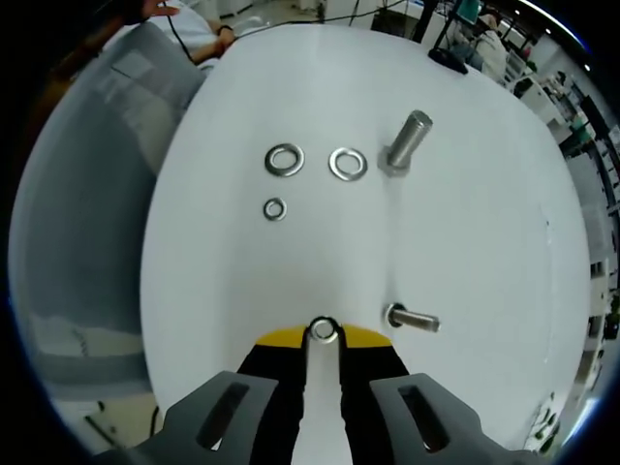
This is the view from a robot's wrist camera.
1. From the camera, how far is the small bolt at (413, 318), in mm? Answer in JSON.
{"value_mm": 113}
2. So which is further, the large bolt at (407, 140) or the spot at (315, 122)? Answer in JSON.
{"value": "spot at (315, 122)"}
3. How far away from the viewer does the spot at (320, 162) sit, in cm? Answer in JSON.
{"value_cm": 17.6}
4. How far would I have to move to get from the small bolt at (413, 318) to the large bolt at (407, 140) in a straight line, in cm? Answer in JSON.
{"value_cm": 12.9}
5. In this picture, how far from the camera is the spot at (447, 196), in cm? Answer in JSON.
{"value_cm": 17.7}
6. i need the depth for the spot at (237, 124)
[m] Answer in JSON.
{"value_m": 0.185}
